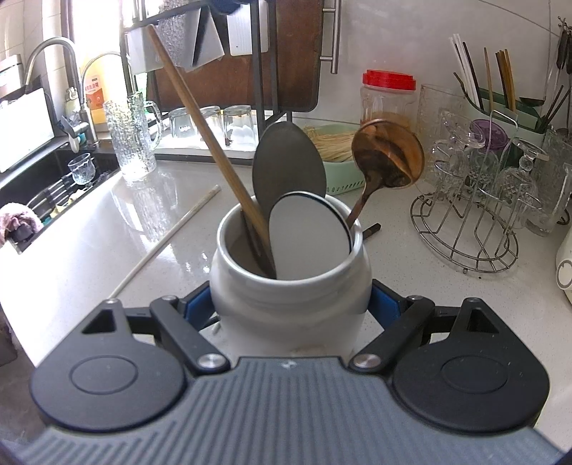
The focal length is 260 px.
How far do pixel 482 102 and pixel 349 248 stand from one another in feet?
1.40

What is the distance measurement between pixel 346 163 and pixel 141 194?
332mm

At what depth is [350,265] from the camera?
9.4 cm

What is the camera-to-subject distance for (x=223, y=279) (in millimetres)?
98

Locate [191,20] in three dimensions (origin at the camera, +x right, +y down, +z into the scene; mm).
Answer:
(-160, -325, 316)

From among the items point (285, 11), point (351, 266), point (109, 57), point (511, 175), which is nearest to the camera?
point (351, 266)

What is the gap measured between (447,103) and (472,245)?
0.24 meters

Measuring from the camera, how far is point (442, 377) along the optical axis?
0.04 m

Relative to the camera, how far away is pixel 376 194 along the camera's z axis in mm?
372

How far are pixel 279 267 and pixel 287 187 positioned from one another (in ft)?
0.11

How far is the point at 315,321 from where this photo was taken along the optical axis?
90 millimetres

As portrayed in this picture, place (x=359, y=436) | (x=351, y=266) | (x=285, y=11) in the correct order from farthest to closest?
(x=285, y=11), (x=351, y=266), (x=359, y=436)

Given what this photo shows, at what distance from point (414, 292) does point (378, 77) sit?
32.3 centimetres

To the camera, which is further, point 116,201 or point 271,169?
point 116,201

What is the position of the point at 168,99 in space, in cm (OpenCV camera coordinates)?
(-27.0, -26.8, 49.9)

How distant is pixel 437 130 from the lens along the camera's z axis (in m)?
0.38

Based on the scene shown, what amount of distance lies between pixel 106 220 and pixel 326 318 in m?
0.39

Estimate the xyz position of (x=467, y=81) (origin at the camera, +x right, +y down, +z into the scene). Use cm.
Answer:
(27.7, -21.7, 30.2)

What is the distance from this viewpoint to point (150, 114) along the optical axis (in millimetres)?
456

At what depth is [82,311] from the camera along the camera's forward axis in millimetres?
209

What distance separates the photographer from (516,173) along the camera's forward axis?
24.6 cm

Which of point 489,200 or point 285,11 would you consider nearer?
point 489,200

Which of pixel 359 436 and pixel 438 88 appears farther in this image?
pixel 438 88
